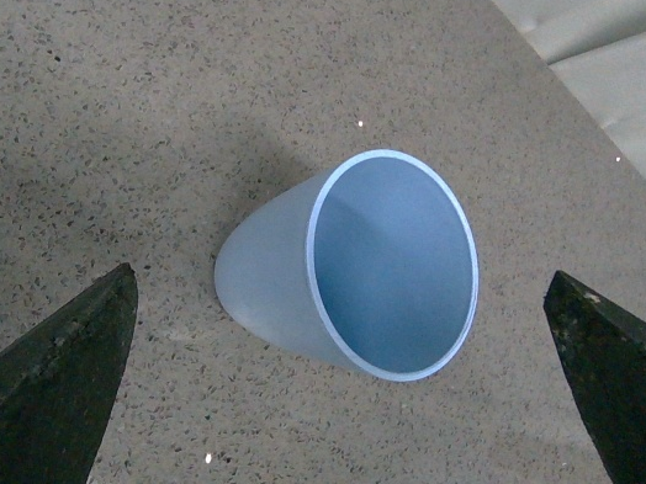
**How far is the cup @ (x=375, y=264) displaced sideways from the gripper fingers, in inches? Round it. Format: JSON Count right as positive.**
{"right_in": 1}

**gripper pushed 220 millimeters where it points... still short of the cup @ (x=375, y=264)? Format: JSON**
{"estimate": false}

